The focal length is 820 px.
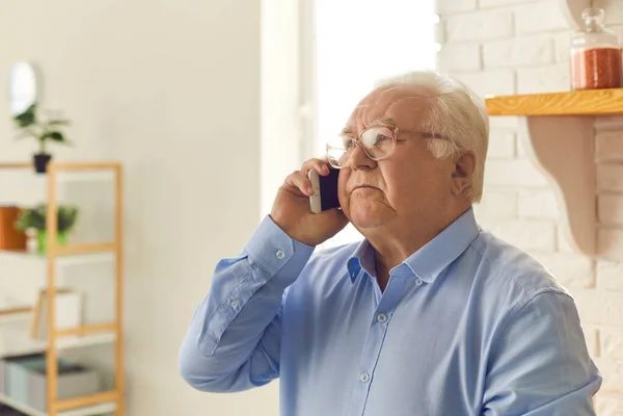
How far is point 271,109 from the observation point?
2699mm

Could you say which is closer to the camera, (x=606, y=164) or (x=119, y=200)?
(x=606, y=164)

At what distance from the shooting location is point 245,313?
1.47 meters

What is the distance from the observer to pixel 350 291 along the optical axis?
4.81 ft

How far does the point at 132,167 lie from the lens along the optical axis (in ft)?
10.8

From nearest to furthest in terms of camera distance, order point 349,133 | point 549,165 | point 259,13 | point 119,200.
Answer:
1. point 349,133
2. point 549,165
3. point 259,13
4. point 119,200

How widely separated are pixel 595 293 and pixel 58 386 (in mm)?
2202

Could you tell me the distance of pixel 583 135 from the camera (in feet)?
6.00

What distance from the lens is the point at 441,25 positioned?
212 cm

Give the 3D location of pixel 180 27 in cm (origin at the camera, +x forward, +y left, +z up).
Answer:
(296, 47, 65)

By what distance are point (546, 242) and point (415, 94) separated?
74cm

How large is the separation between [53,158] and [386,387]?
9.03 ft

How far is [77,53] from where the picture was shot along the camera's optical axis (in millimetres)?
3529

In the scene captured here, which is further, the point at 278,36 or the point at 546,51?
the point at 278,36

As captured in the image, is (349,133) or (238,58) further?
(238,58)

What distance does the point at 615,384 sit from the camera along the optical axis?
183 cm

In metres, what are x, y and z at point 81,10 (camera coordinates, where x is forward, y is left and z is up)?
(3.47, 0.97, 0.83)

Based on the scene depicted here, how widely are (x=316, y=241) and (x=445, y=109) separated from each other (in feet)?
1.10

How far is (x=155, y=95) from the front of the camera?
3.10m

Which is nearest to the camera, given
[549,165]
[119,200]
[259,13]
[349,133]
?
[349,133]

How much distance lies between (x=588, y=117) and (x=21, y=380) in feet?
8.23

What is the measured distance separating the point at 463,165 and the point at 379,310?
28 centimetres

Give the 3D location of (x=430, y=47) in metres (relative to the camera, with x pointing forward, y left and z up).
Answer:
(2.34, -0.34, 0.46)
